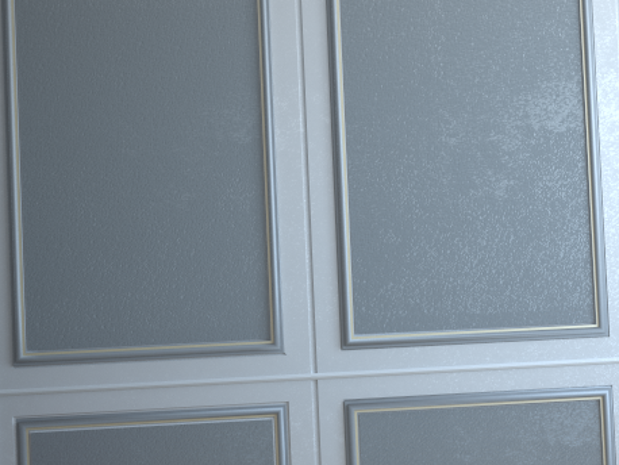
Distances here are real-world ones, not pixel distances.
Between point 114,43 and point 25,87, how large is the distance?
0.99 ft

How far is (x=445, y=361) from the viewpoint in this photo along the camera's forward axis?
12.3 feet

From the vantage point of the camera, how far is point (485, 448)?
3.74m

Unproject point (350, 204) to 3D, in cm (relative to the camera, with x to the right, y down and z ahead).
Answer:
(13, -9, 377)

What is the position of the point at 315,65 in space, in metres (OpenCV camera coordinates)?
(0.02, -0.53, 3.78)

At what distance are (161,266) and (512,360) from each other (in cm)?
114

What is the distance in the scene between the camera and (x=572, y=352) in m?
3.75

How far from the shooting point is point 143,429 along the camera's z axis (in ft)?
12.3

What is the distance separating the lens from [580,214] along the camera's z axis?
3.76 m

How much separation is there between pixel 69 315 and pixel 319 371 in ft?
2.58

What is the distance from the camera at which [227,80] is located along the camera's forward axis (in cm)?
378

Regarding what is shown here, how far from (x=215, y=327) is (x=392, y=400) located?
60 centimetres

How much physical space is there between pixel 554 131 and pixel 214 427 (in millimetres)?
1417

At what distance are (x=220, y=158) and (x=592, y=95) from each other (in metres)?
1.20

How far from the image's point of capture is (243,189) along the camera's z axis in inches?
148

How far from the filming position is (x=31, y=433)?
3753 millimetres

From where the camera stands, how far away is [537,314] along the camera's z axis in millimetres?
3753

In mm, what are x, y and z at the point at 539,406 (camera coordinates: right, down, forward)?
(728, 549, 3745)
